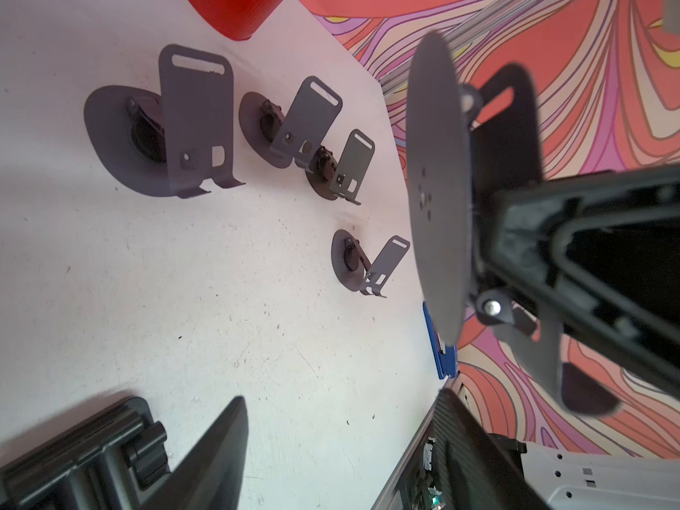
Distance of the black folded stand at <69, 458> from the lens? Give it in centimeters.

about 13.4 centimeters

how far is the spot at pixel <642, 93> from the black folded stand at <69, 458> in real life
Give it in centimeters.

about 87.9 centimeters

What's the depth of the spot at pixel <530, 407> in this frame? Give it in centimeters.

about 65.5 centimeters

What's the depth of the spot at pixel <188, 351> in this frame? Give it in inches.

about 8.2 inches

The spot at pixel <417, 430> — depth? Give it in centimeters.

about 47.4 centimeters

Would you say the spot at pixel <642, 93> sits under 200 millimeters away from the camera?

no

